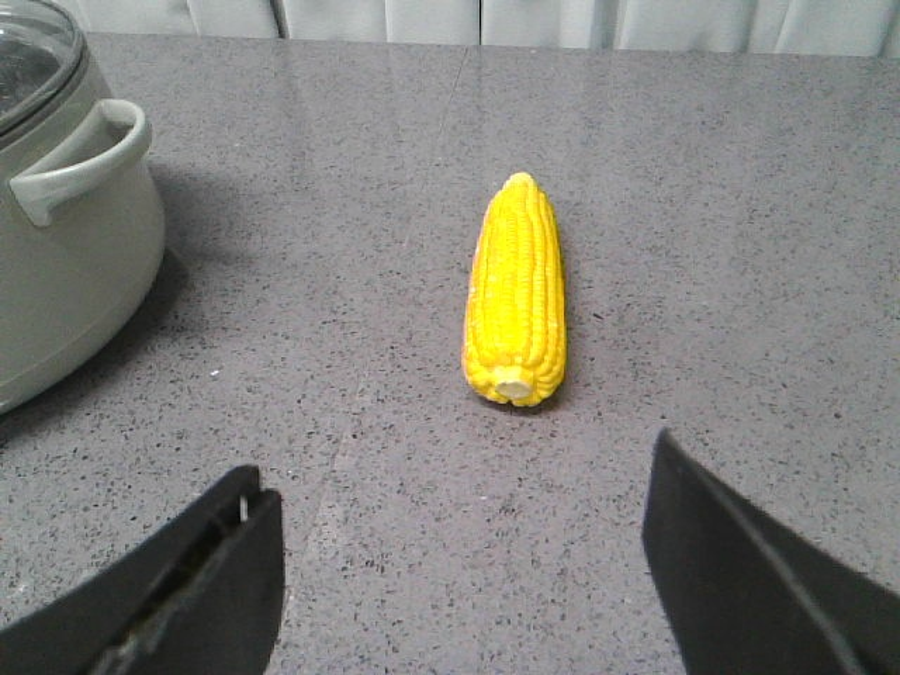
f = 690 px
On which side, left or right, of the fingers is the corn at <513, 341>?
right
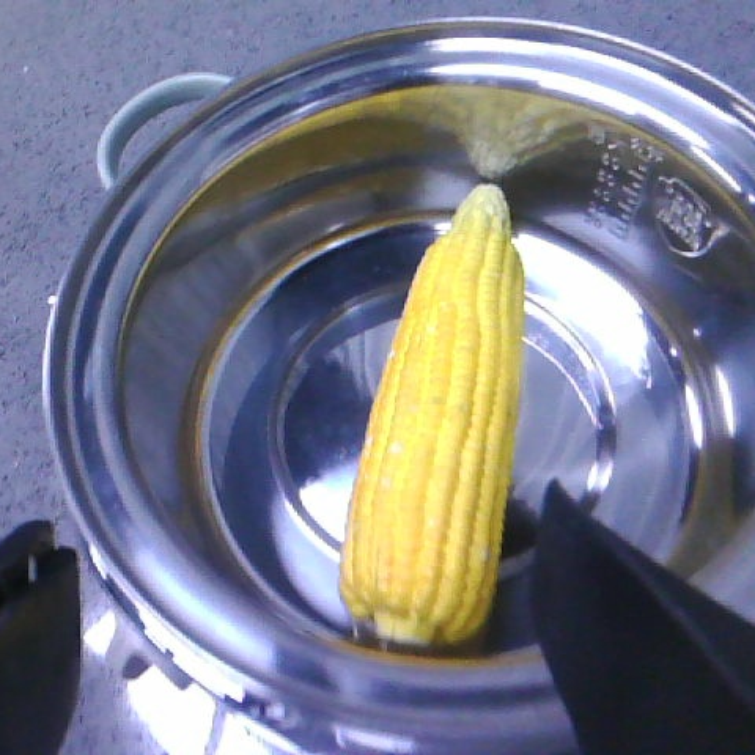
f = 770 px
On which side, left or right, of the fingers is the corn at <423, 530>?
right
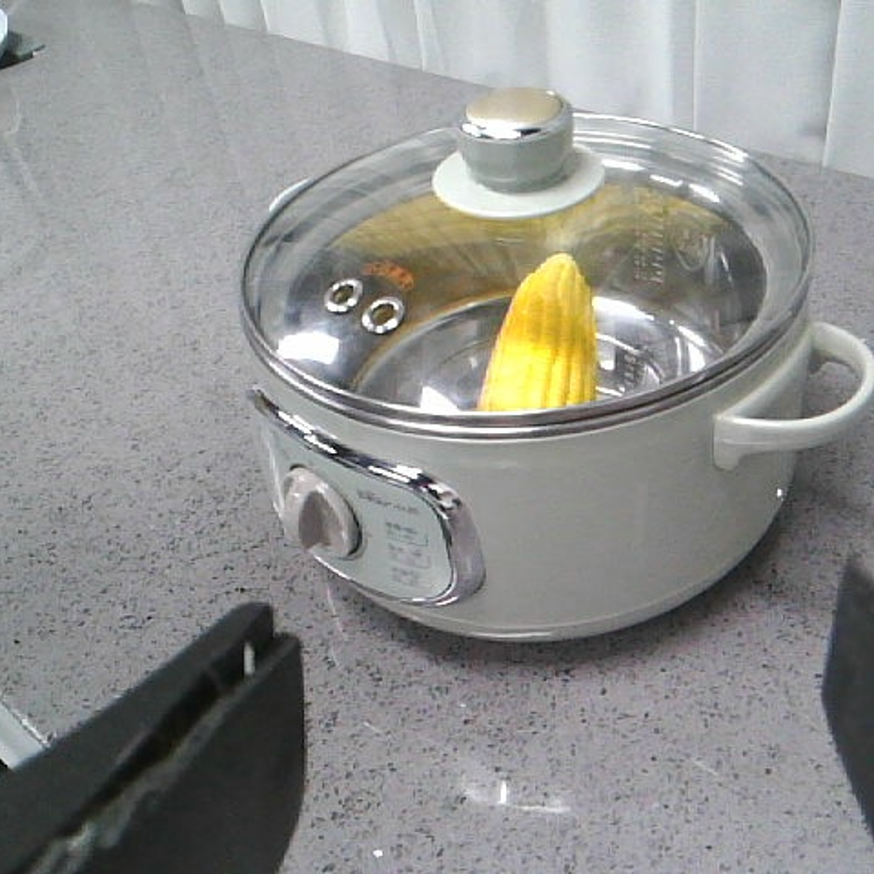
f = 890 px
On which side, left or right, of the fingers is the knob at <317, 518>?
left
